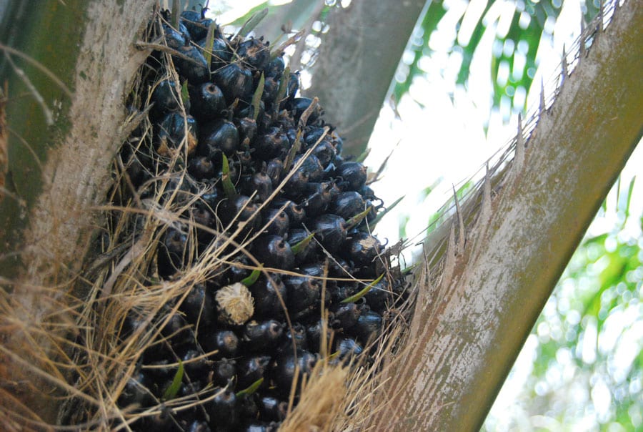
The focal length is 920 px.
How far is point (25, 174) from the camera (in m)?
0.71
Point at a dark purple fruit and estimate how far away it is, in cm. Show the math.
Location: (172, 252)
Edge pixels: (166, 277), (177, 230)
Apparent span = sqrt((177 - 166)**2 + (277 - 230)**2) = 48 px
True span ~ 4.0 cm
Depth = focal length * true span / apparent span = 920 * 4.0 / 48 = 76.7 cm
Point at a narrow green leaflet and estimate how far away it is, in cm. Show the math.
Location: (226, 179)
Edge pixels: (222, 153), (231, 198)
Apparent span = sqrt((231 - 222)**2 + (198 - 153)**2) = 46 px
True span ~ 4.0 cm
Depth = focal length * true span / apparent span = 920 * 4.0 / 46 = 80.0 cm
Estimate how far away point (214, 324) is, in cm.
77.7
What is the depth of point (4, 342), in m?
0.69
